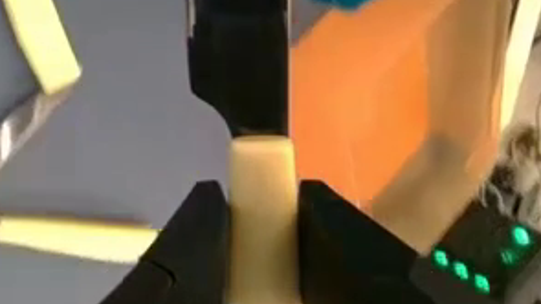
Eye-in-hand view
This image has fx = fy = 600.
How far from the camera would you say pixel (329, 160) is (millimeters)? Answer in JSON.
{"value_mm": 385}

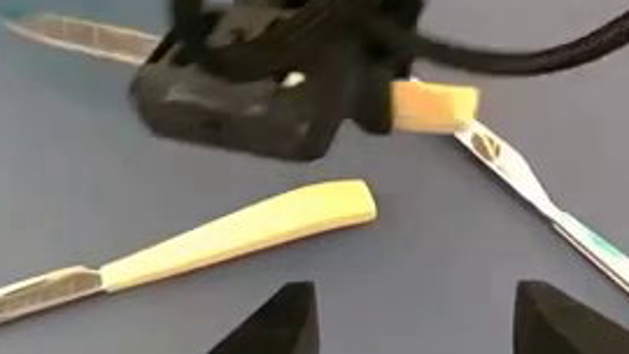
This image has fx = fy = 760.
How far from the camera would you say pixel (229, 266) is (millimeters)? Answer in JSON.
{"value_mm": 299}

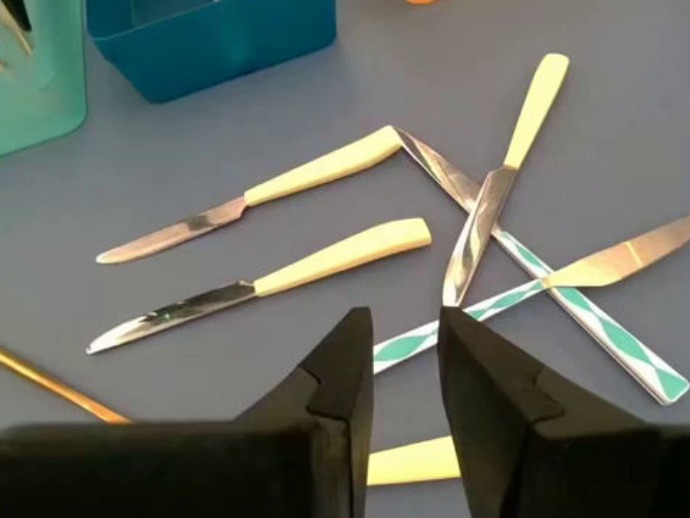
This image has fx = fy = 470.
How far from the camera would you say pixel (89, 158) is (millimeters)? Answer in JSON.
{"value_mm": 366}

